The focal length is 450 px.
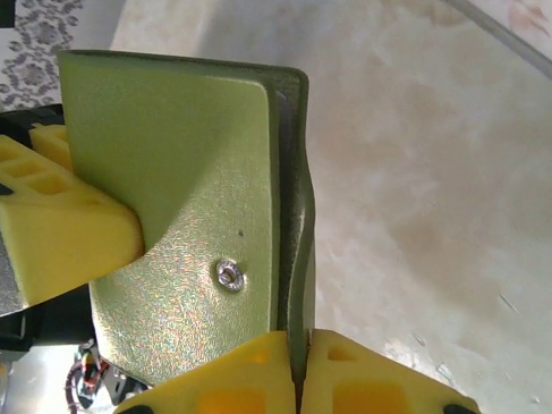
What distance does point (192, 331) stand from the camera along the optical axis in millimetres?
132

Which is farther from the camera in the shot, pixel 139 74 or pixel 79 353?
pixel 79 353

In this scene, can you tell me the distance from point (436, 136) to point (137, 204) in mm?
142

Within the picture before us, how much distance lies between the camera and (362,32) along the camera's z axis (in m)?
0.253

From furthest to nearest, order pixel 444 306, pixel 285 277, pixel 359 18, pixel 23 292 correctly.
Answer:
pixel 359 18 → pixel 444 306 → pixel 23 292 → pixel 285 277

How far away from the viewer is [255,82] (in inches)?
3.46

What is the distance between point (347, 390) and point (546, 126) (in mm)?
150

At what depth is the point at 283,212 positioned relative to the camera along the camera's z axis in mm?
102

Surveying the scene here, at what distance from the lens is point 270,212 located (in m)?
0.100

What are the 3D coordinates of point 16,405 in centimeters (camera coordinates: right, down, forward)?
(-36.7, 28.0, 64.8)

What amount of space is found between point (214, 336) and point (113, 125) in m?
0.065

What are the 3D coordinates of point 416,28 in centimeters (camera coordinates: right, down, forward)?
(7.3, -9.2, 22.4)

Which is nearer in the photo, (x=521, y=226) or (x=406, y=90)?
(x=521, y=226)

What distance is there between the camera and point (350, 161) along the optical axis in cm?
24.4

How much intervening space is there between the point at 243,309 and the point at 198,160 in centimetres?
4.0

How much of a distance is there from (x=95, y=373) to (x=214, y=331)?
14.52 inches

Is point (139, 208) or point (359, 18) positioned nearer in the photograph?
point (139, 208)

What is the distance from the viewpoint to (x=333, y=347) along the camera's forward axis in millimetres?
83

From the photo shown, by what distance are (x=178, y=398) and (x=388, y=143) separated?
18.6 cm

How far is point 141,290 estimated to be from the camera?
143mm

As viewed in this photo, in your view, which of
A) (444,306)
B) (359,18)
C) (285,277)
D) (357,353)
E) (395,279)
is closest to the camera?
(357,353)

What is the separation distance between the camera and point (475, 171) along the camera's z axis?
19.0 centimetres

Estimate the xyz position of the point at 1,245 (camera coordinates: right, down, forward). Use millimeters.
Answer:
(-77, 11, 127)
